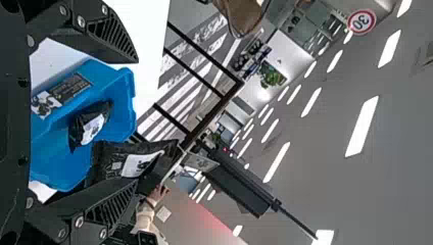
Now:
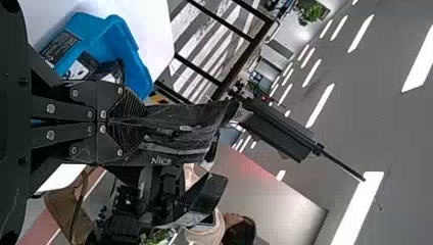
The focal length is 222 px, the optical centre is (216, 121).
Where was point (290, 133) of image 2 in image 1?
[251, 186]
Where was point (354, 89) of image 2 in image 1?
[307, 149]
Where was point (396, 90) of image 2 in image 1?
[341, 154]
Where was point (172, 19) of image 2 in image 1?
hidden
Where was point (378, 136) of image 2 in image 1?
[327, 195]
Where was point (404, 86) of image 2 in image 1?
[347, 151]
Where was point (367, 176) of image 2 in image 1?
[319, 235]
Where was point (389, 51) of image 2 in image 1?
[334, 120]
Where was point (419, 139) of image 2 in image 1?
[360, 200]
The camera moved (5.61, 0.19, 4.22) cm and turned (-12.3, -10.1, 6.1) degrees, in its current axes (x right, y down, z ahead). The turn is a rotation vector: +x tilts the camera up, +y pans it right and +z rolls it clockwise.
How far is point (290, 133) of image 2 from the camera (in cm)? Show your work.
Same point in image 1: (251, 186)
Lens distortion: small
Without the rotation = (251, 186) rotated by (12.3, 10.1, -6.1) degrees = (295, 132)
Parallax in x = 295 - 290 = 5 px, too small to triangulate
Depth by eye ≈ 202.5 cm
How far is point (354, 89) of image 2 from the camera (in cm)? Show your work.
Same point in image 1: (307, 149)
Lens distortion: small
Without the rotation = (307, 149) rotated by (12.3, 10.1, -6.1) degrees = (357, 88)
Parallax in x = 357 - 354 = 3 px, too small to triangulate
Depth by eye ≈ 410.3 cm
